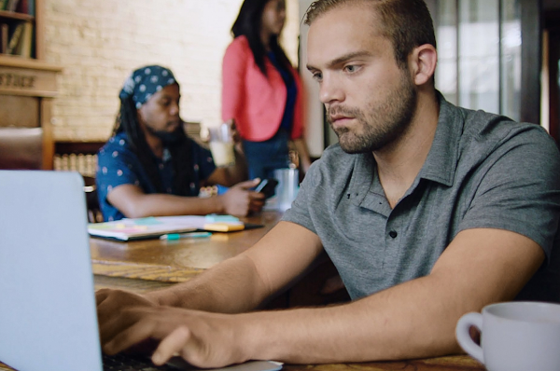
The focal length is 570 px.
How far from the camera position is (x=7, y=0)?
3840 mm

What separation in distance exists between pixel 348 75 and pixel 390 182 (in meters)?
0.23

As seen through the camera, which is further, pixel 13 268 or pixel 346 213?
pixel 346 213

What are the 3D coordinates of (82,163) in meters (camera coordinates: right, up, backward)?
(-1.71, 0.19, -4.95)

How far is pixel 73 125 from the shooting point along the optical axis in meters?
4.94

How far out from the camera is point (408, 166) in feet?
3.68

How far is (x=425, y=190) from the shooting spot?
1.03m

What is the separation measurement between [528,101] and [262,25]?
5.92ft

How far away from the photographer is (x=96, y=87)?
16.9 ft

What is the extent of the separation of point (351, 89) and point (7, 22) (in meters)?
3.70

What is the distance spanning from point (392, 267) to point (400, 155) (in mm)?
229

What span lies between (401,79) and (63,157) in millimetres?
3931

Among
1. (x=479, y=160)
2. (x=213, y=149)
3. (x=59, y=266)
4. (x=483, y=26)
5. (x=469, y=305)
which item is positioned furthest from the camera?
(x=483, y=26)

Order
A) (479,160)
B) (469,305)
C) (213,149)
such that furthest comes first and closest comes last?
1. (213,149)
2. (479,160)
3. (469,305)

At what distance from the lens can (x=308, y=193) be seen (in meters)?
1.20

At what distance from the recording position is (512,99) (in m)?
3.65

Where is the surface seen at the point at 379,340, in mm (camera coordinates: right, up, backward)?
(116, -181, -667)

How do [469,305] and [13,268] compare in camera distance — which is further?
[469,305]

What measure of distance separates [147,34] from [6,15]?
6.27 ft

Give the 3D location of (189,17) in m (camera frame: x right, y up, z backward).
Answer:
(-0.97, 1.79, -6.10)

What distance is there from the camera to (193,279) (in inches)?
38.1

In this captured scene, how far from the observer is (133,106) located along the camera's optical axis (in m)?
2.34

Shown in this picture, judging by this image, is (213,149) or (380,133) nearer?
(380,133)
